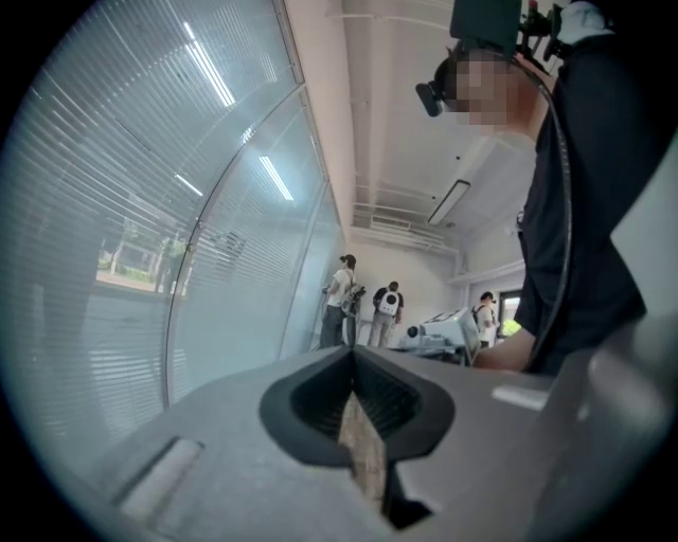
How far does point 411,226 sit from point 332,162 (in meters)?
2.729

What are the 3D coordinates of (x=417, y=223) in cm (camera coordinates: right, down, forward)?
(185.6, -108.8, 368.6)

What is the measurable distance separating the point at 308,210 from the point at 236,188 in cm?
90.3

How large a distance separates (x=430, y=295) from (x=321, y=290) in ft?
8.459

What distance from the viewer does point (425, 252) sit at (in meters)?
3.653

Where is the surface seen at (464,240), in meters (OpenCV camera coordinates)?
(3.077, -0.681, 3.462)

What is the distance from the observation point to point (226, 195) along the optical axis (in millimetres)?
583

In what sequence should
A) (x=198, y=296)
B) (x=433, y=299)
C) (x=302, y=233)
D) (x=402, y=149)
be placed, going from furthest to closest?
(x=433, y=299) > (x=402, y=149) > (x=302, y=233) > (x=198, y=296)

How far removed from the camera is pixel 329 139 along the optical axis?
1.411m

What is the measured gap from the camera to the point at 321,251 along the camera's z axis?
2.155 metres

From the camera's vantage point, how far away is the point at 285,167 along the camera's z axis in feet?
3.131

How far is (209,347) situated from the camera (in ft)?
1.979

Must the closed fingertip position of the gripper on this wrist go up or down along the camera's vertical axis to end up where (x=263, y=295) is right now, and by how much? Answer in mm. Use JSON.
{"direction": "down", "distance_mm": 146}

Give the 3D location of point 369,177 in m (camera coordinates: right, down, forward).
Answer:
(0.521, -1.805, 2.920)

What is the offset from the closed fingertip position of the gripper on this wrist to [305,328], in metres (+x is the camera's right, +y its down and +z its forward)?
(-0.516, 0.780, 1.955)

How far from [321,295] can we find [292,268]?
3.912ft

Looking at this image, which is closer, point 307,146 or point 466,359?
point 466,359

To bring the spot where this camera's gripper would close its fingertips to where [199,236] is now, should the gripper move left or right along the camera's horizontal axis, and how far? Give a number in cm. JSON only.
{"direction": "left", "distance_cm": 57.2}

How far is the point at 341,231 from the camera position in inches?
121.42

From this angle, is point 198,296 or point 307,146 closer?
point 198,296

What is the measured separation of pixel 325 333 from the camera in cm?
206.0

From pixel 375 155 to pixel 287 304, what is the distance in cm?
266.3

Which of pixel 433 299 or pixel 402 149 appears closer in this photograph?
pixel 402 149

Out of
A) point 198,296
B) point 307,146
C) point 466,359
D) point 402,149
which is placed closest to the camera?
point 466,359

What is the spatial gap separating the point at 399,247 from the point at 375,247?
596mm

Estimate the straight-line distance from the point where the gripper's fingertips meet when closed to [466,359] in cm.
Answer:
15.9

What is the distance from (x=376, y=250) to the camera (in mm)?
3767
